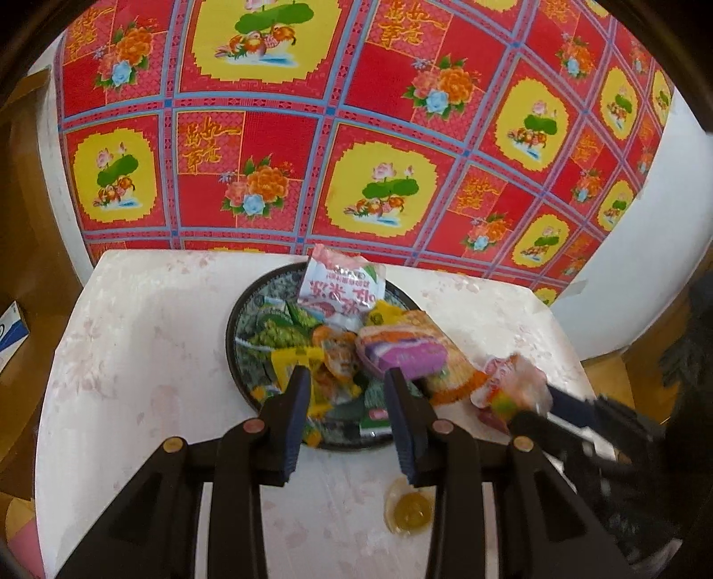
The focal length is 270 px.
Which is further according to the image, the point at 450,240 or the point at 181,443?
the point at 450,240

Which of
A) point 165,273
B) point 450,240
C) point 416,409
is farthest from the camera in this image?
point 450,240

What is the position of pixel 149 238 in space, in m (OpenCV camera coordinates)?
(-0.227, -0.074, 0.250)

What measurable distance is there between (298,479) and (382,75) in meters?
0.31

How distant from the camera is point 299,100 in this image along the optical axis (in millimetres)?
182

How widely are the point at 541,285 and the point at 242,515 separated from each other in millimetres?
588

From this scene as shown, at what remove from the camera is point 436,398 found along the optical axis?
17.8 centimetres

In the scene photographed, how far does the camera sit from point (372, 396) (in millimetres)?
169

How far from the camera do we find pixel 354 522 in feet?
0.45

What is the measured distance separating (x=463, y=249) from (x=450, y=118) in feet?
0.61

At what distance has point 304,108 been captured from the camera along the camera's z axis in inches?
7.44

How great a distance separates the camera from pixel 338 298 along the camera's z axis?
21.6cm

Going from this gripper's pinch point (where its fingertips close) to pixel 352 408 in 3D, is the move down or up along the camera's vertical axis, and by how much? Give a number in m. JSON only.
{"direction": "down", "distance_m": 0.040}

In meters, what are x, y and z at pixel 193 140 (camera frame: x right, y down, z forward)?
(-0.137, -0.147, 0.187)

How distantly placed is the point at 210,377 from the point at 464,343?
0.24 m

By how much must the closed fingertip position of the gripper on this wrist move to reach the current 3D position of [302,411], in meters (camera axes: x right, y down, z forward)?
(-0.016, 0.006, -0.034)

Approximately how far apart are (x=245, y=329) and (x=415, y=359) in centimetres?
12.5

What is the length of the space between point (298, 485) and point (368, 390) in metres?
0.08

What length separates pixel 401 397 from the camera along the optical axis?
95mm

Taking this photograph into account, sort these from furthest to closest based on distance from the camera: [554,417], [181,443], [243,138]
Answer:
[243,138], [554,417], [181,443]

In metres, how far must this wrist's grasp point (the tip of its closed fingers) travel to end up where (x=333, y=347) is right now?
0.05

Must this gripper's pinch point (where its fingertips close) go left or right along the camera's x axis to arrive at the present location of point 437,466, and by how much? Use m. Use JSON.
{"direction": "right", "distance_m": 0.026}

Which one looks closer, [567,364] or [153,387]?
[153,387]

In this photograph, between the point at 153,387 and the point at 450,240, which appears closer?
the point at 153,387

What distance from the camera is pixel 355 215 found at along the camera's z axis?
0.29m

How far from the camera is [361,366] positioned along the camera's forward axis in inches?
7.37

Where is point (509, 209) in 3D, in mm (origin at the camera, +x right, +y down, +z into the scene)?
(217, -123, 301)
